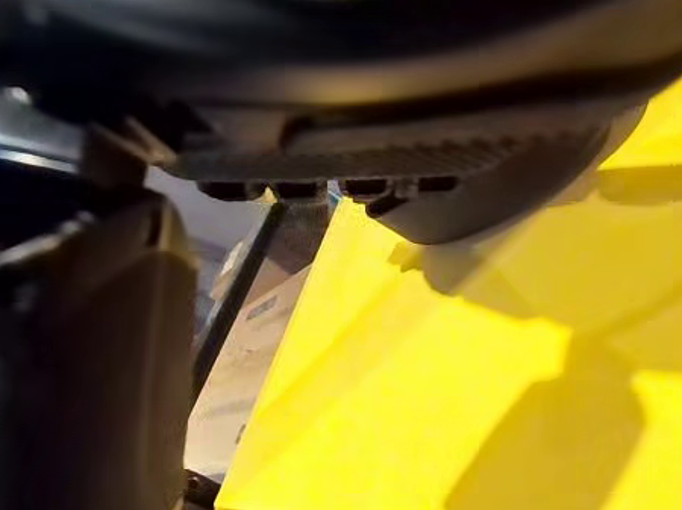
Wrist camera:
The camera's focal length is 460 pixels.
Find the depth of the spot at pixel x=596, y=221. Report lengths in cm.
approx. 18.4 centimetres

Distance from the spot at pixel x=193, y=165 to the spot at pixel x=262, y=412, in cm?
approx. 25.9 centimetres

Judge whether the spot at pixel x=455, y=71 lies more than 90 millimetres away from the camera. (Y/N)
N

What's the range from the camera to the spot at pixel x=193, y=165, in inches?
approx. 2.6 inches

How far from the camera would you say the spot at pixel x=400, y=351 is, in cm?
approx. 22.4 centimetres

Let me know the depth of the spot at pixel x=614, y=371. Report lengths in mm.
approx. 143 millimetres

